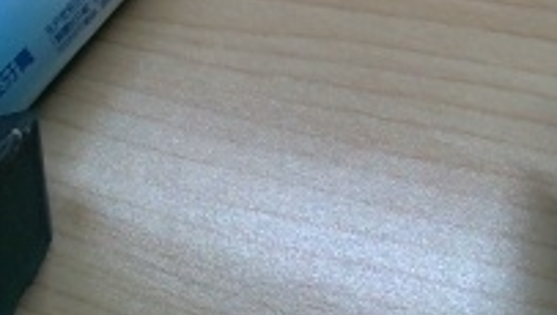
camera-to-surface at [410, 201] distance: 107 millimetres
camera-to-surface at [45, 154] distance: 107 millimetres
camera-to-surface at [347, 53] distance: 117 millimetres
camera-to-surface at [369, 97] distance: 114 millimetres
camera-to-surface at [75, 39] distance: 101 millimetres
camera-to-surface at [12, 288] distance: 75 millimetres
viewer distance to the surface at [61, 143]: 109 millimetres
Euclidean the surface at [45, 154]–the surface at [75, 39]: 22 millimetres
